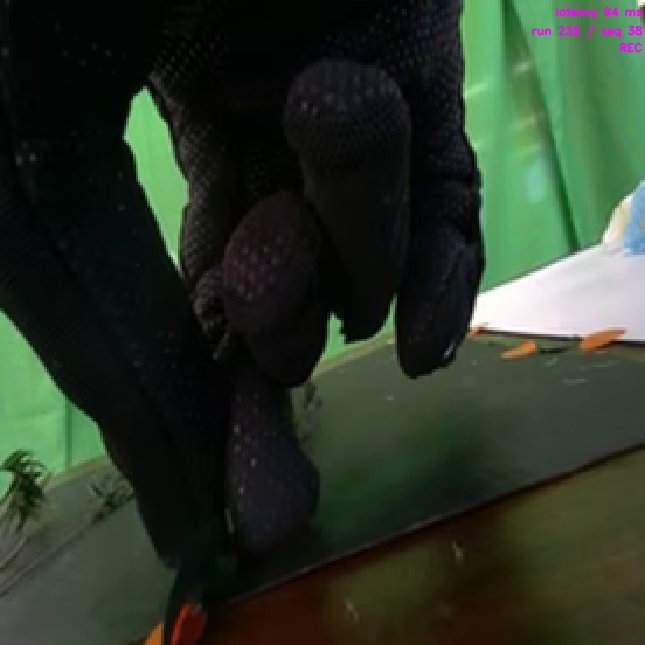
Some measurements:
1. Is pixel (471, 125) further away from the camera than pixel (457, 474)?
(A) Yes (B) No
(A) Yes
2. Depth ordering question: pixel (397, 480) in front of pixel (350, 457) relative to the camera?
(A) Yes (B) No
(A) Yes
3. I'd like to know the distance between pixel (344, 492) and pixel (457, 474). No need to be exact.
3 cm
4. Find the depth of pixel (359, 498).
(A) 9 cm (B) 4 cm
(A) 9 cm
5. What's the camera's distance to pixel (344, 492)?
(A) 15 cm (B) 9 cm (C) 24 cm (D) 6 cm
(B) 9 cm
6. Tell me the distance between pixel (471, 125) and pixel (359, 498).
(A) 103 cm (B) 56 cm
(B) 56 cm
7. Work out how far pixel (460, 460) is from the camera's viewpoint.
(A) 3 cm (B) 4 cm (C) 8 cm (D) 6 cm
(C) 8 cm
